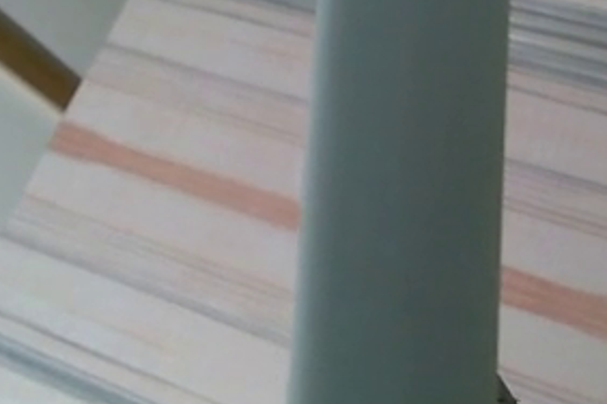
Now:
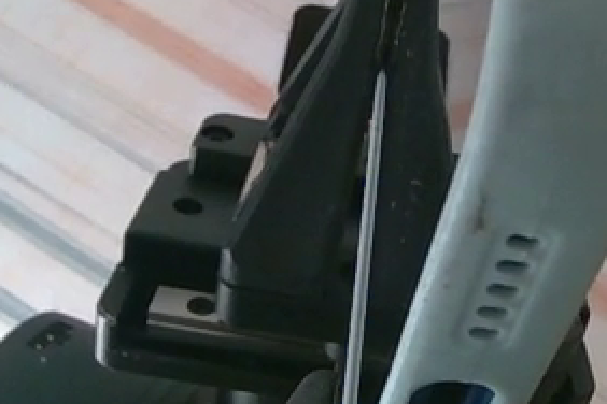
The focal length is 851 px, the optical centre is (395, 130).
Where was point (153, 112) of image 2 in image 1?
[215, 262]
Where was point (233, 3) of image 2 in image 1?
[272, 137]
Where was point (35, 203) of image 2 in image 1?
[117, 376]
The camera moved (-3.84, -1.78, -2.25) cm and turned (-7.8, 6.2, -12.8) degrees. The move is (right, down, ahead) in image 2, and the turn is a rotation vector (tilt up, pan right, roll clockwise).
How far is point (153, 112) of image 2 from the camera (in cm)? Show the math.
In image 1: (215, 262)
Lens distortion: small
Corrected for the turn = (215, 262) rotated by (7.8, -6.2, 12.8) degrees = (106, 94)
Parallax in x = 106 - 153 = -47 px
Pixels from centre = 106 - 395 = -289 px
Depth = (focal length * move right - pixels from centre * move ahead) / parallax = (851 * (-3.84) - (-289) * (-2.25)) / (-47) = (-3267.84 - 650.25) / (-47) = -3918.09 / (-47) = 83.4 cm
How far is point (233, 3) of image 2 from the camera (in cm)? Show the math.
In image 1: (272, 137)
Lens distortion: small
Corrected for the turn = (272, 137) rotated by (7.8, -6.2, 12.8) degrees = (190, -19)
Parallax in x = 190 - 233 = -43 px
Pixels from centre = 190 - 395 = -205 px
Depth = (focal length * move right - pixels from centre * move ahead) / parallax = (851 * (-3.84) - (-205) * (-2.25)) / (-43) = (-3267.84 - 461.25) / (-43) = -3729.09 / (-43) = 86.7 cm
